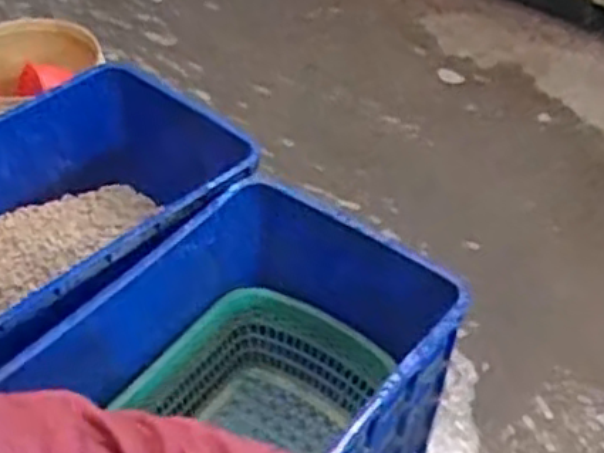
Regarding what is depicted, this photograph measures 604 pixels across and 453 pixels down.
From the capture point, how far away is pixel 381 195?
2051 mm

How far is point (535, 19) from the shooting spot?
8.418 feet

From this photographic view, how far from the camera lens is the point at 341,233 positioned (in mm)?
1424

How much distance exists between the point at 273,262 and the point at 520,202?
2.738 feet

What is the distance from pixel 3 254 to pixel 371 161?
2.879 feet

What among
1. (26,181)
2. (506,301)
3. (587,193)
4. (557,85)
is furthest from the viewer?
(557,85)

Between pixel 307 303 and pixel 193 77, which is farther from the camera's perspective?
pixel 193 77

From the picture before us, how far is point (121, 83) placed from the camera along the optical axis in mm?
1550

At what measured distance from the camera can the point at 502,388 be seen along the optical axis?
5.656 feet

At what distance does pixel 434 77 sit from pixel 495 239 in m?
0.58

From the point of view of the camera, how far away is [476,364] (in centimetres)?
173.4

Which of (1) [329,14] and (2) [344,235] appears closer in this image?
(2) [344,235]

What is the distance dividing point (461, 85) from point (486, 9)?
0.35 meters

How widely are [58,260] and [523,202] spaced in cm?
106.1

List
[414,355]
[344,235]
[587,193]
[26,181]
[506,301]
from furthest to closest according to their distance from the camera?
[587,193]
[506,301]
[26,181]
[344,235]
[414,355]

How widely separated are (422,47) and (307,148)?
626mm

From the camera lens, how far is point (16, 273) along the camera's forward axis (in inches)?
62.58

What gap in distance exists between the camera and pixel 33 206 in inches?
68.19

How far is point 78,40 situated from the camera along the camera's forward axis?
1800mm

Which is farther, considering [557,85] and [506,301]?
[557,85]

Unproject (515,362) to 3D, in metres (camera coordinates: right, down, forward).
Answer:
(0.383, 0.248, 1.757)

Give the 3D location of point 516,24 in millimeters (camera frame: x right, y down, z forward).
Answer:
(573, -547, 2551)

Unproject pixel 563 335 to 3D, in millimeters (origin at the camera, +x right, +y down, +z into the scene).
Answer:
(480, 202, 1802)
